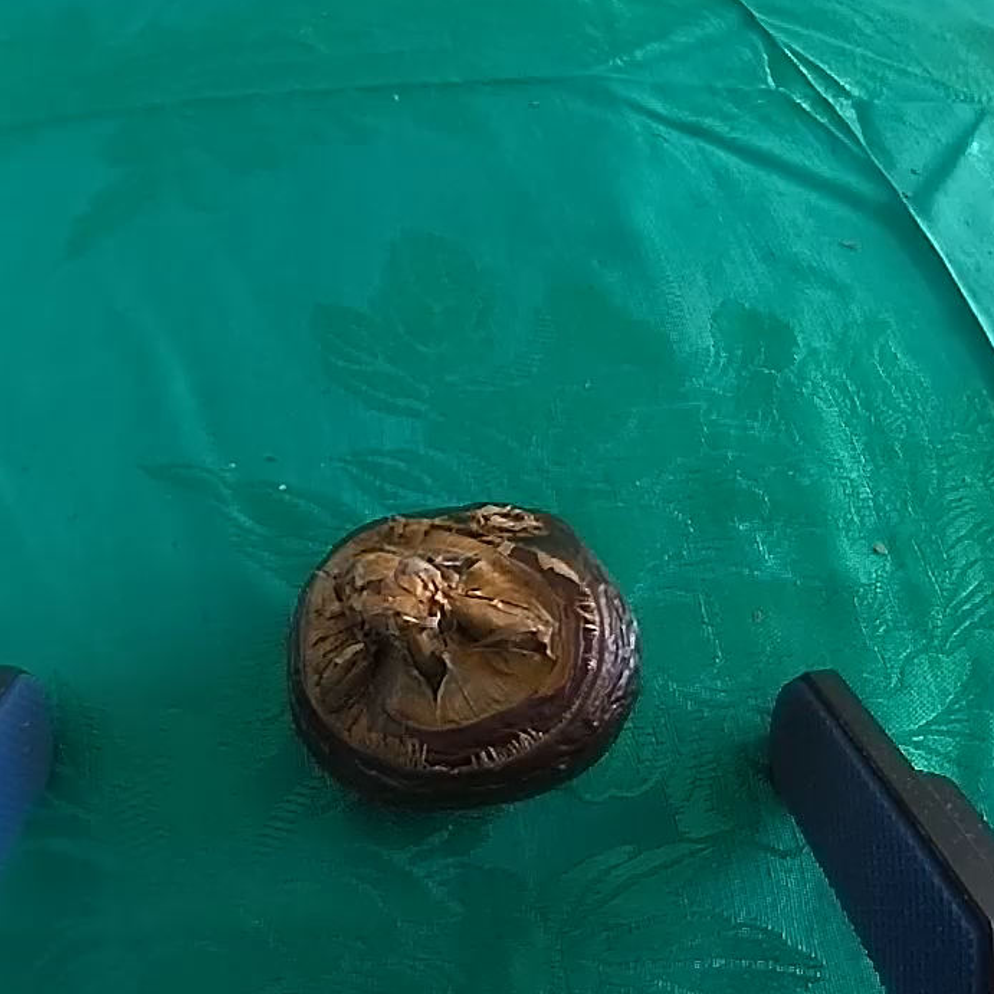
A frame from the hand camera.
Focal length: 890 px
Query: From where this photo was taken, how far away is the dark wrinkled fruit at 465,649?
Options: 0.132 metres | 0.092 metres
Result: 0.092 metres
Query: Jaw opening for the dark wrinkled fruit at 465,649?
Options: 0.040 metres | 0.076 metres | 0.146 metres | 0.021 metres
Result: 0.040 metres
